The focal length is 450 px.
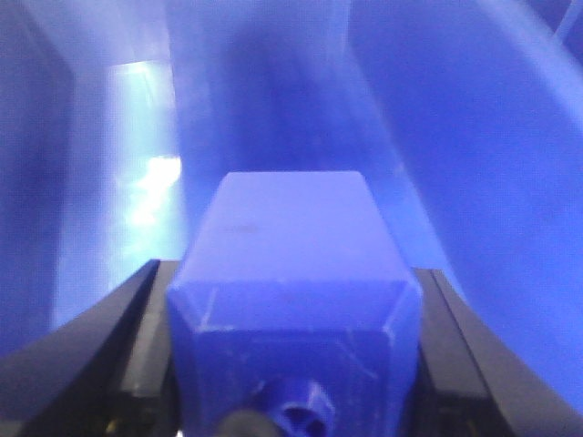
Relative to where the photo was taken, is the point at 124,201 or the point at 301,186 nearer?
the point at 301,186

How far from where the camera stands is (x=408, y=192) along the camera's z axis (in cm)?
37.1

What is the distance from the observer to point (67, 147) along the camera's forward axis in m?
0.41

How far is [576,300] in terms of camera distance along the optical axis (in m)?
0.22

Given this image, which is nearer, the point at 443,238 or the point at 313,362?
the point at 313,362

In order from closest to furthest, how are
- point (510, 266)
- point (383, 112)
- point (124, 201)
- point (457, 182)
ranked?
point (510, 266) < point (457, 182) < point (124, 201) < point (383, 112)

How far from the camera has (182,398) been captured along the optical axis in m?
0.08

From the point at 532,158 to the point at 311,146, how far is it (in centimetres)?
20.2

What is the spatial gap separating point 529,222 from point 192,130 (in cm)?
28.7

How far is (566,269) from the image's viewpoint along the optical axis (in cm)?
22.1

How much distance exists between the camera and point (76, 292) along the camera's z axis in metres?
0.33

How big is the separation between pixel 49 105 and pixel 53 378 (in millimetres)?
408

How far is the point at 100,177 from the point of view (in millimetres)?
387

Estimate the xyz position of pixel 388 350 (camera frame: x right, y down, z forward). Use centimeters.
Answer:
(1.7, 2.4, 7.1)

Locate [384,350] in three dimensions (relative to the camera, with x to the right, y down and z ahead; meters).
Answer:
(0.016, 0.024, 0.071)

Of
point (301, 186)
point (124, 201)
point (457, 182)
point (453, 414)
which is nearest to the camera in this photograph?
point (453, 414)

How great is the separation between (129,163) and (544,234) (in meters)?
0.32

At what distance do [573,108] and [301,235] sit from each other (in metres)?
0.17

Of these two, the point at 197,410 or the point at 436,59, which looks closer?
the point at 197,410

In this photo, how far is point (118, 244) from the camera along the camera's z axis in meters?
0.35

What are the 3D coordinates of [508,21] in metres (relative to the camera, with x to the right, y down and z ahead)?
(0.119, -0.092, 0.234)

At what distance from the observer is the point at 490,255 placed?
0.28 m

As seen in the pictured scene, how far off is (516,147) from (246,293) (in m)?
0.22
